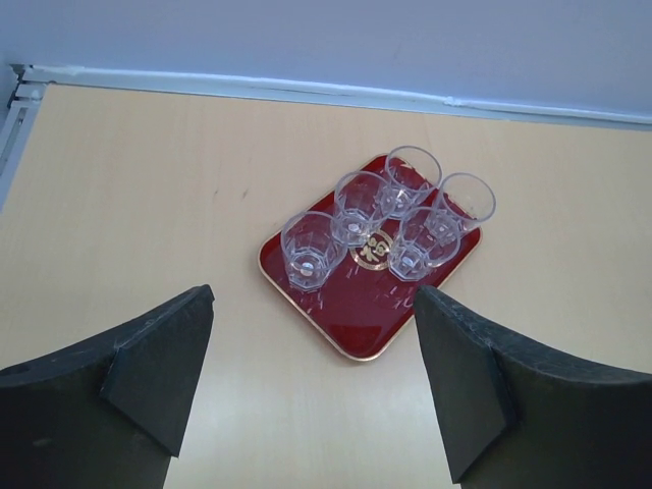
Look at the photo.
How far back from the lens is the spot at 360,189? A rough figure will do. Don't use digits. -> Forty-five centimetres.
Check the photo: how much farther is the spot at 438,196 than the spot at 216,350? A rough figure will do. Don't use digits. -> Eight centimetres.
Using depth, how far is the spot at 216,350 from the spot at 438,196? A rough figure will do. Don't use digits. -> Thirty centimetres.
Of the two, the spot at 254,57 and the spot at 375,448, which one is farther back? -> The spot at 254,57.
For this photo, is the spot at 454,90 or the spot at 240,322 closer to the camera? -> The spot at 240,322.
